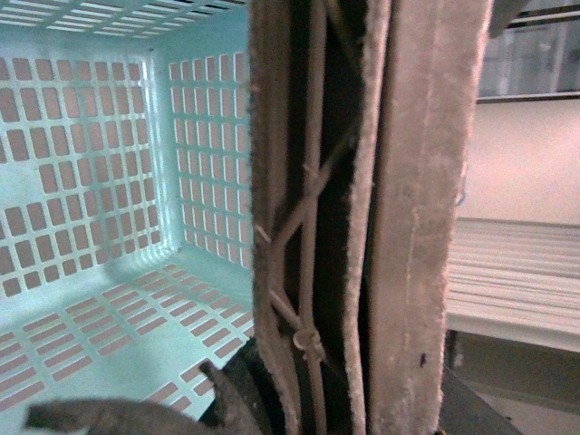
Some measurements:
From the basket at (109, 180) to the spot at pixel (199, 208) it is eight centimetres.
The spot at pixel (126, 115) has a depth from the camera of thirty-one centimetres.
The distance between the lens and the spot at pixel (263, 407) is eight centimetres.
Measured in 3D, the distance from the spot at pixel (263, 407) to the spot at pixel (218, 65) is twenty-six centimetres.
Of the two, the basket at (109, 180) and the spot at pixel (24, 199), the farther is the basket at (109, 180).
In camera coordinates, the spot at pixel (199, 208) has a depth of thirty-five centimetres.
